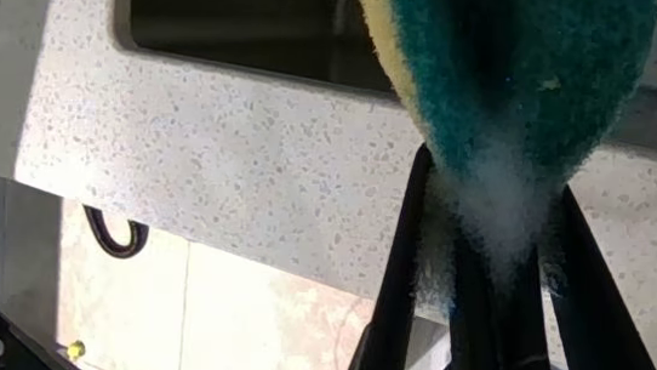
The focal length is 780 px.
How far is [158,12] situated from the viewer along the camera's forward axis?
19.14 inches

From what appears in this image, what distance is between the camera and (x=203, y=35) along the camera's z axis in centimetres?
51.0

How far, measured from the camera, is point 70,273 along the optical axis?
187.6cm

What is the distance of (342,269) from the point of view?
398 mm

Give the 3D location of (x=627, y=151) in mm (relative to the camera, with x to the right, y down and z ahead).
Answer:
(124, -14, 314)

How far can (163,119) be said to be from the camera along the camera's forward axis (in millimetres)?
454

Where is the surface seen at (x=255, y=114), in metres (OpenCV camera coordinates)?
(-0.037, -0.037, 0.416)

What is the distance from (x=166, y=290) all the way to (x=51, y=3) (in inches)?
50.04

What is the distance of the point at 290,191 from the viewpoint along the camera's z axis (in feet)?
1.343

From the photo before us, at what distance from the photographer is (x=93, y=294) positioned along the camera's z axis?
183.6 centimetres

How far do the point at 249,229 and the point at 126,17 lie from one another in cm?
14.9

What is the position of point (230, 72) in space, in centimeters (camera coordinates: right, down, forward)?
(-5.0, -6.0, 42.2)

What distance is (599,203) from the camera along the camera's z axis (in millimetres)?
320

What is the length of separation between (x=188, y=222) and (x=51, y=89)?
132 mm

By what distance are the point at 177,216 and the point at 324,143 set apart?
111mm

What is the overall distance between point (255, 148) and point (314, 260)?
2.62 inches

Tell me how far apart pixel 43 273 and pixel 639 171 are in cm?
181.8

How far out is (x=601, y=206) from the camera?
32.0 cm
